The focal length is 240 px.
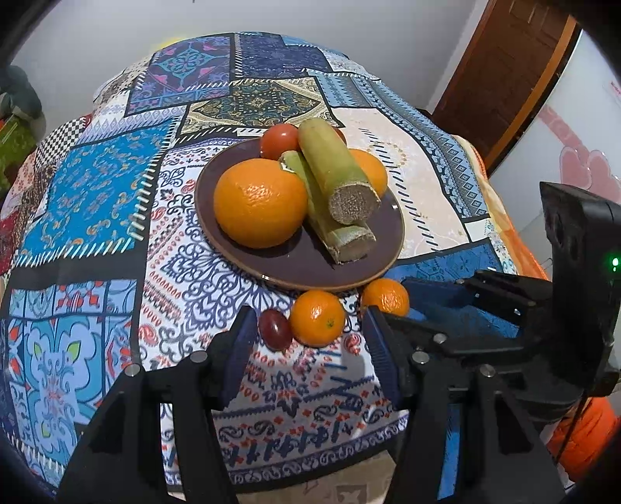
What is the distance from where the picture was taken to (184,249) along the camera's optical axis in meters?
0.17

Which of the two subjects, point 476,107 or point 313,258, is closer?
point 313,258

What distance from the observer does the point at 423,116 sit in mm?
358

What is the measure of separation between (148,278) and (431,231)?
0.27 meters

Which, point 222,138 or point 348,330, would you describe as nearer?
point 348,330

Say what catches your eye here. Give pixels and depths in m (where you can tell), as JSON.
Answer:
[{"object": "white appliance", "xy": [562, 135]}, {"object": "red grape", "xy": [274, 329], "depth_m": 0.135}, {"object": "brown plate", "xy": [294, 267], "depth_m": 0.171}, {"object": "wooden door", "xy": [504, 78]}, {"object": "tomato", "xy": [278, 140], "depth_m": 0.205}, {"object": "patterned patchwork cloth", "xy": [97, 193]}]

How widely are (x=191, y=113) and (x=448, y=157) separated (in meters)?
0.40

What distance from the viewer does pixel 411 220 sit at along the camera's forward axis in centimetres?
24.3

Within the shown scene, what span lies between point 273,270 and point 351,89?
423 mm

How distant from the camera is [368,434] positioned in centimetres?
11.1

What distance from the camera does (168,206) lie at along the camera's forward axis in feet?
0.60

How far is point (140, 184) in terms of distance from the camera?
0.19 meters

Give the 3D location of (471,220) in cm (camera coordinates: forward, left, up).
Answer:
(26.2, -21.0, 3.9)

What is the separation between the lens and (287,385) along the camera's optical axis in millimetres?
124

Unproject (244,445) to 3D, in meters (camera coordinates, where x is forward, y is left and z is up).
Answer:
(0.095, 0.037, -0.108)

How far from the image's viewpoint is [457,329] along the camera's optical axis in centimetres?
17.7

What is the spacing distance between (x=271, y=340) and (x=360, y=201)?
10.1 centimetres
